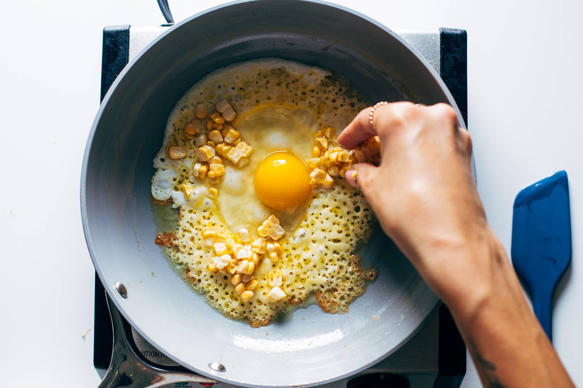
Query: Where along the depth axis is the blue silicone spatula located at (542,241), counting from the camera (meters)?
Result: About 0.393 m
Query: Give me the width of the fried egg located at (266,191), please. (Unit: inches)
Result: About 5.3 in
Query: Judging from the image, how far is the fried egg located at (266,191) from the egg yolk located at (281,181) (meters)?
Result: About 0.013 m
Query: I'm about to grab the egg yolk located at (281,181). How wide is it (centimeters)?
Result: About 3.9 cm
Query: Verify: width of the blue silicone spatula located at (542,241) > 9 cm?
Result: No
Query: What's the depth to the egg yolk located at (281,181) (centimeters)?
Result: About 38.1 cm
